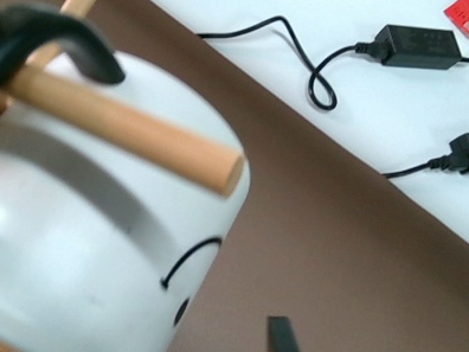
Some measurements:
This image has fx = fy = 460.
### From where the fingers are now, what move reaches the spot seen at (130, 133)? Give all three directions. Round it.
0.01 metres left / 0.08 metres up / 0.07 metres back.

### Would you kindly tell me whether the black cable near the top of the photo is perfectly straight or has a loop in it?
The cable has a loop in it.

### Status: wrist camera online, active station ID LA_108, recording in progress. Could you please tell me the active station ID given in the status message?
LA_108

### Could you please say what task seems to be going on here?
It isn't clear, but a wooden rod is positioned over a rounded white object, perhaps to handle it.

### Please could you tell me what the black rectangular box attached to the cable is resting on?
It is resting on a white surface.

